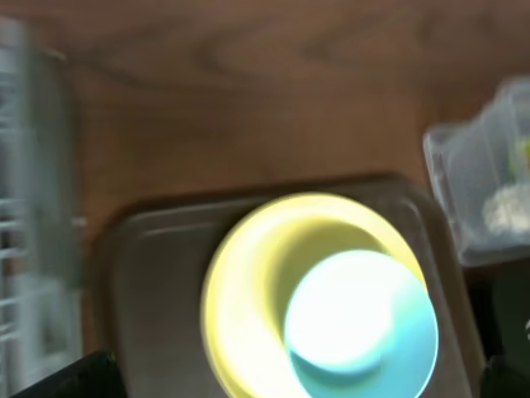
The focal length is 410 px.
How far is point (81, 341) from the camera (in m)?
0.276
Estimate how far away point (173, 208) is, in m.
0.317
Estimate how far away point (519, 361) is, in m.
0.384
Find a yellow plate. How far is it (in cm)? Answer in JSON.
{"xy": [306, 227], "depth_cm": 34.5}
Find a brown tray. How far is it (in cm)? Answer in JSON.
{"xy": [156, 247], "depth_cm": 30.8}
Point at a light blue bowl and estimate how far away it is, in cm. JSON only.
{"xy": [359, 317], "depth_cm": 34.3}
